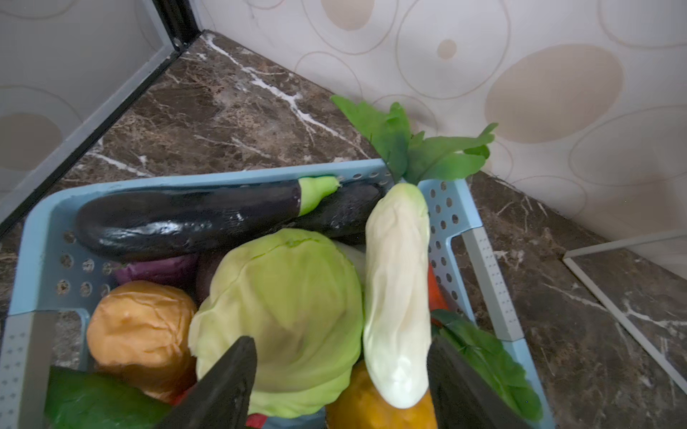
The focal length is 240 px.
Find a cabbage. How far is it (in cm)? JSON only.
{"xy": [284, 297], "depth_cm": 10.8}
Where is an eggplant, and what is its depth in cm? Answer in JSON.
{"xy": [161, 224], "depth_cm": 14.3}
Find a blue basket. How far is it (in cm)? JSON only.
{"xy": [65, 279], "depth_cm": 14.3}
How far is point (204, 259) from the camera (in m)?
0.172
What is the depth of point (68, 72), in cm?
25.1
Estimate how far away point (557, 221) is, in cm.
31.9
